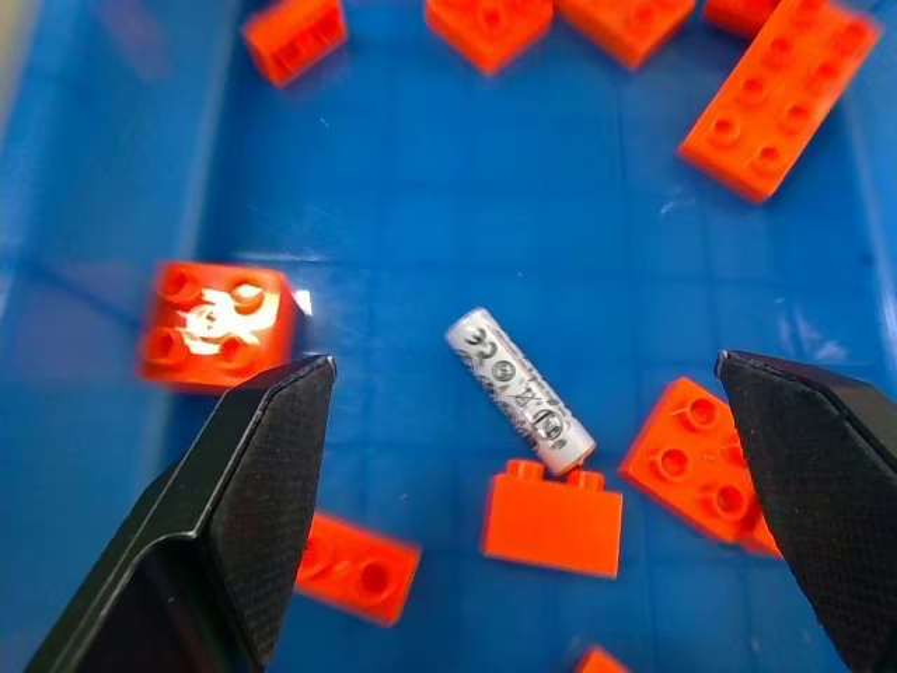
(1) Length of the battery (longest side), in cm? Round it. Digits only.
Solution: 5
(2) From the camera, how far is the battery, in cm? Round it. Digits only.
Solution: 15
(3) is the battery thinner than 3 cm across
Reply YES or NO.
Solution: YES
